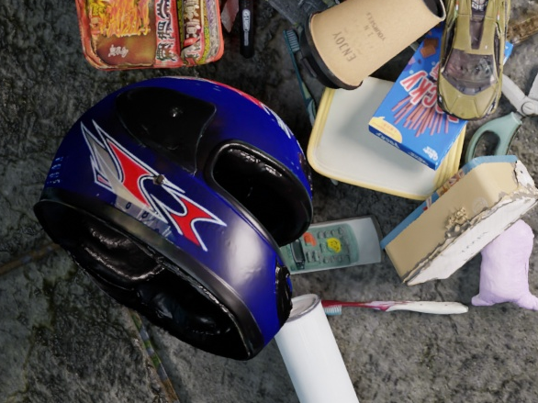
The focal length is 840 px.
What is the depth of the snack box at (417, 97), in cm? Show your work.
Opposite edges: (440, 26), (371, 133)
Real size ~ 13.4 cm
Apparent size = sqrt((440 - 371)**2 + (133 - 26)**2) = 127 px
Distance = focal length * real size / apparent size = 840 * 13.4 / 127 = 88.6 cm
